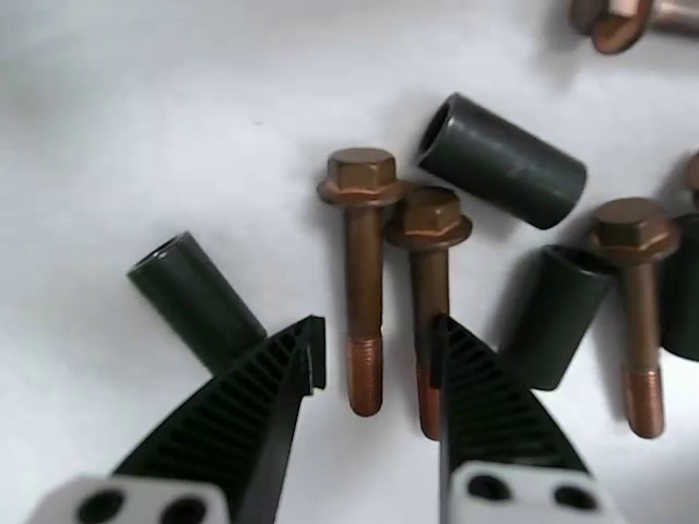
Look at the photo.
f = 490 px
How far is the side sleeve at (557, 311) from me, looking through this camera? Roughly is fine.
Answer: approx. 12 cm
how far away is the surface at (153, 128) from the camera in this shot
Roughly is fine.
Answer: approx. 12 cm
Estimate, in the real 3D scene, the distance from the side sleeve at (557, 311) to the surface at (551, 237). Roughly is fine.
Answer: approx. 2 cm
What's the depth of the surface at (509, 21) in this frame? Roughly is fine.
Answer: approx. 11 cm
